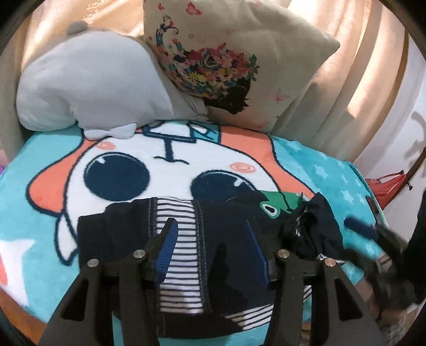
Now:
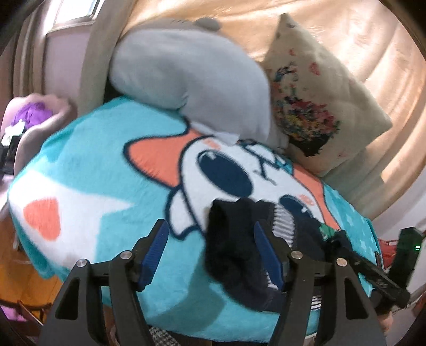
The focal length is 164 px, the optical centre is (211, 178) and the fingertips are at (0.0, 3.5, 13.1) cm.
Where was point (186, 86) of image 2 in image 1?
[67, 101]
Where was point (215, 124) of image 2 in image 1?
[104, 123]
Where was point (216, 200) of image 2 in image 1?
[80, 217]
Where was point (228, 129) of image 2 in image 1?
[120, 121]
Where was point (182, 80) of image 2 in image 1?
[61, 97]
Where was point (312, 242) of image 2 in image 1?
[249, 229]
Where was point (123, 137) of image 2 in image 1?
[26, 179]
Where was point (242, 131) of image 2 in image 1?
[136, 117]
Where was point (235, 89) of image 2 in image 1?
[105, 78]
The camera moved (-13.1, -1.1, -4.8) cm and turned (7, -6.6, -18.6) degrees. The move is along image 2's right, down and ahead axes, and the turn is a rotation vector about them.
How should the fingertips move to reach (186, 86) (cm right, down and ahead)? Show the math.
Match in image 1: (67, 101)
Lens distortion: too large to triangulate
Depth ≈ 26.3 cm
Right of the camera ≈ -4.5 cm
Down from the camera ≈ -16.7 cm
From the fingertips = (right, down, depth) - fingertips = (-4.5, -16.7, 26.3) - (0.0, 3.5, 13.1) = (-4.5, -20.2, 13.2) cm
Between the fingers? no
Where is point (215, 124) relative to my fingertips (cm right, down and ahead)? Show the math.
Match in image 1: (104, 123)
Lens distortion: too large to triangulate
Depth ≈ 31.0 cm
Right of the camera ≈ 0.8 cm
Down from the camera ≈ -10.7 cm
From the fingertips = (right, down, depth) - fingertips = (0.8, -10.7, 31.0) - (0.0, 3.5, 13.1) = (0.8, -14.2, 17.9) cm
Between the fingers? no
